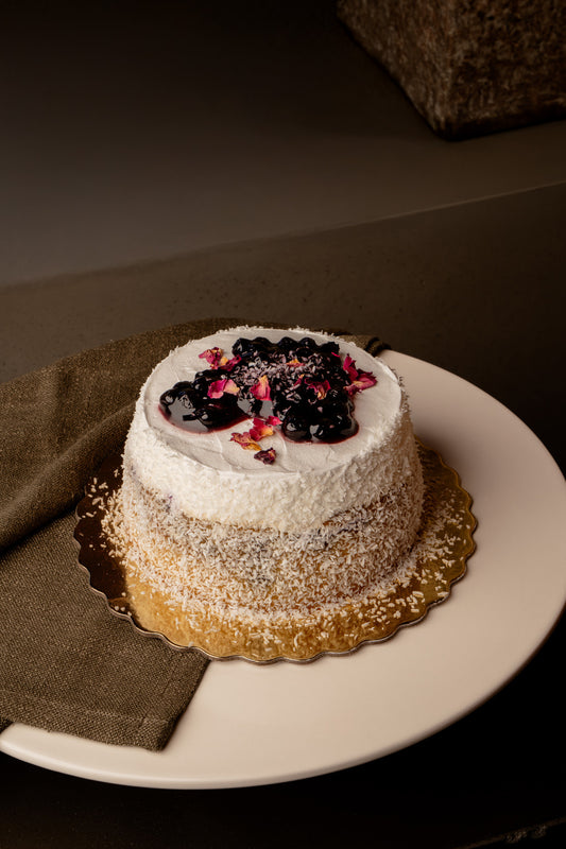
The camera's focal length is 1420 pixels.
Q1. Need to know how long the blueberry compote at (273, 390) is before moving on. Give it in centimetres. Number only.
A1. 12.0

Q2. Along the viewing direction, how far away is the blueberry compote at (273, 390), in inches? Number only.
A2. 31.4

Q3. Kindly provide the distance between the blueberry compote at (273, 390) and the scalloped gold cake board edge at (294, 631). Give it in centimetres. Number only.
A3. 13.5

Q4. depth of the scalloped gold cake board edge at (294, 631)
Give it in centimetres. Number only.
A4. 77.5

